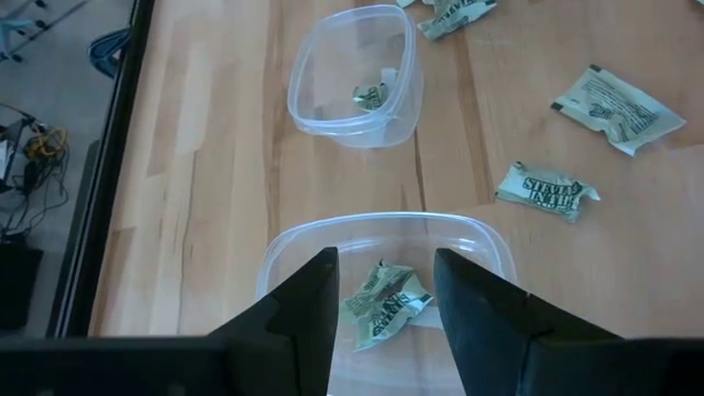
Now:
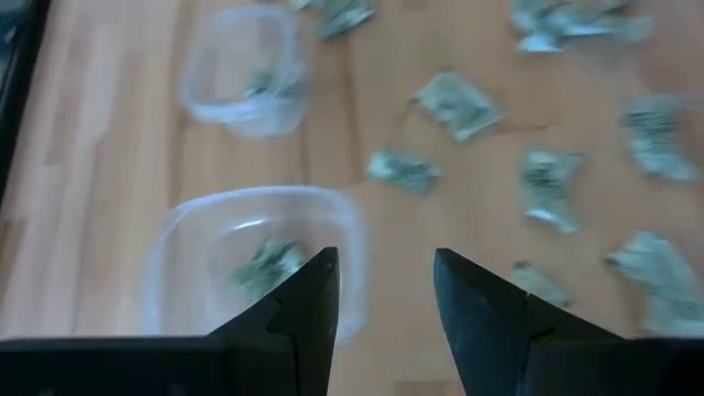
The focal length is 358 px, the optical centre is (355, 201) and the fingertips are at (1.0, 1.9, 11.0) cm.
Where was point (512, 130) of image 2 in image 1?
[696, 142]
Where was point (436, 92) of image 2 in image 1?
[585, 96]
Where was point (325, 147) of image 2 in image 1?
[443, 163]
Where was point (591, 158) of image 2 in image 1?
out of view
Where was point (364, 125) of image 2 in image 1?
[491, 137]
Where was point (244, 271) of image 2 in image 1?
[357, 302]
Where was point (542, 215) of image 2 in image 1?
out of view
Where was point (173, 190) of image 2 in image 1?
[272, 210]
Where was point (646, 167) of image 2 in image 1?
out of view
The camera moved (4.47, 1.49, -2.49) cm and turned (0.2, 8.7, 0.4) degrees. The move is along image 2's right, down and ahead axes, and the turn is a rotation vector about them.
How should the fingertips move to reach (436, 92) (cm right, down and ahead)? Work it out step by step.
Match in image 1: (585, 96)
Lens distortion: small
Corrected for the turn = (585, 96) rotated by (-0.2, -8.7, -0.4) degrees = (514, 104)
Disparity in x = 514 - 436 = 78 px
Pixels from centre = 514 - 355 = 159 px
Depth = (focal length * move right - pixels from centre * move ahead) / disparity = (358 * 4.47 - 159 * (-2.49)) / 78 = (1600.26 - (-395.91)) / 78 = 1996.17 / 78 = 25.6 cm
Right of the camera = (x - centre x) * depth / focal length = (436 - 355) * 25.6 / 358 = 5.8 cm
Down from the camera = (y - centre y) * depth / focal length = (92 - 201) * 25.6 / 358 = -7.8 cm
From the fingertips = (right, down, depth) - fingertips = (5.8, -7.8, 25.6) - (1.0, 1.9, 11.0) = (4.8, -9.7, 14.6) cm
Between the fingers? no
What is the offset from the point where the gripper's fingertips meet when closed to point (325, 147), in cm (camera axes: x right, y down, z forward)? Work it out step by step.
Match in image 1: (443, 163)
Lens distortion: small
Corrected for the turn = (443, 163) rotated by (-0.2, -8.7, -0.4) degrees = (387, 165)
Disparity in x = 387 - 325 = 62 px
Pixels from centre = 387 - 355 = 32 px
Depth = (focal length * move right - pixels from centre * move ahead) / disparity = (358 * 4.47 - 32 * (-2.49)) / 62 = (1600.26 - (-79.68)) / 62 = 1679.94 / 62 = 27.1 cm
Right of the camera = (x - centre x) * depth / focal length = (325 - 355) * 27.1 / 358 = -2.3 cm
Down from the camera = (y - centre y) * depth / focal length = (147 - 201) * 27.1 / 358 = -4.1 cm
From the fingertips = (right, down, depth) - fingertips = (-2.3, -4.1, 27.1) - (1.0, 1.9, 11.0) = (-3.3, -6.0, 16.1) cm
Between the fingers? no
